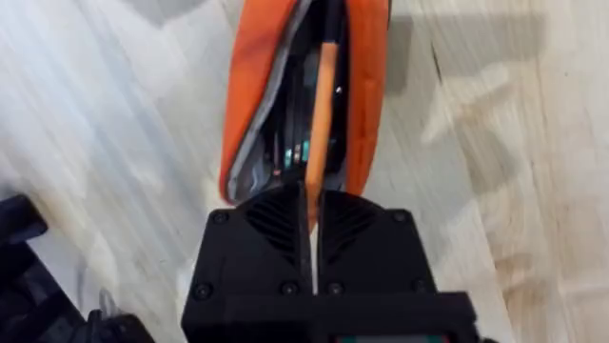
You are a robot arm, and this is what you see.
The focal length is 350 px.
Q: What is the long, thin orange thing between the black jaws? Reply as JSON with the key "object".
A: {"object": "pen or pencil"}
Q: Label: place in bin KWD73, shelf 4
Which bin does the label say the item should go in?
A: The label says it should go in bin KWD73.
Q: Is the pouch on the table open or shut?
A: Open
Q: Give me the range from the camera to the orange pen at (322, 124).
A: ~7.5 inches.
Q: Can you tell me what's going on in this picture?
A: A black gripper holds a slender stick-like item over a case with small things inside, on a pale wooden surface.
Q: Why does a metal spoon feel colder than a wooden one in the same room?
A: Metal conducts heat away from your hand faster than wood does, so it feels colder.
